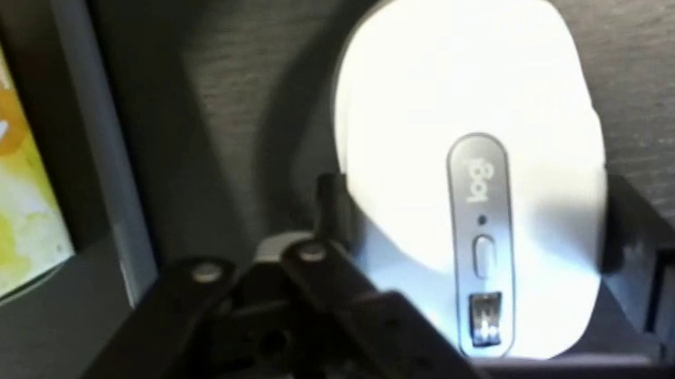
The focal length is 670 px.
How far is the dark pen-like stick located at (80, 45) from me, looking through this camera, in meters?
0.174 m
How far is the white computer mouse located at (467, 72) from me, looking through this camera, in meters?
0.142 m
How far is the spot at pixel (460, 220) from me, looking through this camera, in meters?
0.145 m
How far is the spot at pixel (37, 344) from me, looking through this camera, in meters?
0.193 m
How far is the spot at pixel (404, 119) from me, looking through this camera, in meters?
0.144 m
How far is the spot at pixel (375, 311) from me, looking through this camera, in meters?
0.099 m
